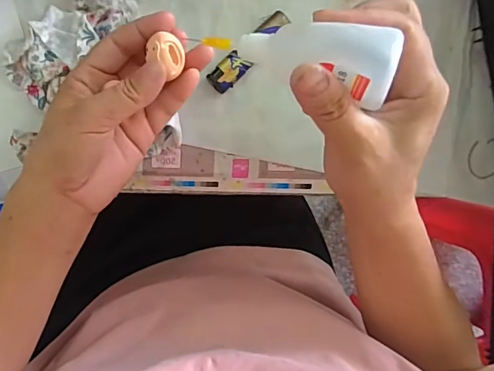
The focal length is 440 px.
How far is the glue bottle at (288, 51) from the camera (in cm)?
23.0
